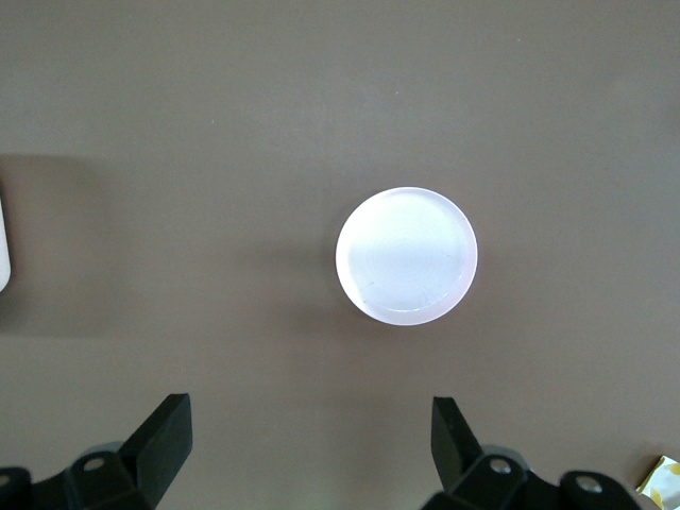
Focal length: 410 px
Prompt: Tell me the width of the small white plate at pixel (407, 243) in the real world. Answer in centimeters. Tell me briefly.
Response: Approximately 18.6cm.

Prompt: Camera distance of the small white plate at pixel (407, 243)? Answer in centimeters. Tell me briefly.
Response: 55.3cm.

